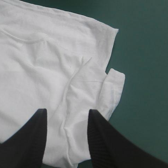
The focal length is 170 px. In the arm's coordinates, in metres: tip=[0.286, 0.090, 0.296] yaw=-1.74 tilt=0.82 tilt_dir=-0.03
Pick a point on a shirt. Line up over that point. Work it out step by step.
Shirt: pixel (67, 119)
Where the gripper would land: (81, 144)
Error right in the picture ≈ -0.025 m
Error up in the picture ≈ 0.044 m
Picture right, in the arm's axes = (cos(yaw), sin(yaw)) = (cos(-1.74), sin(-1.74)) = (-0.168, -0.986)
Picture up, in the arm's axes = (-sin(yaw), cos(yaw)) = (0.986, -0.168)
Move = error right × picture right + error up × picture up = -0.025 × (-0.168, -0.986) + 0.044 × (0.986, -0.168) = (0.048, 0.017) m
Target = tip + move = (0.286, 0.090) + (0.048, 0.017) = (0.334, 0.107) m
Length of the move = √(0.048² + 0.017²) = 0.051 m
Lined up before moving (within 0.02 m)? 0.051 ≥ 0.02, so no
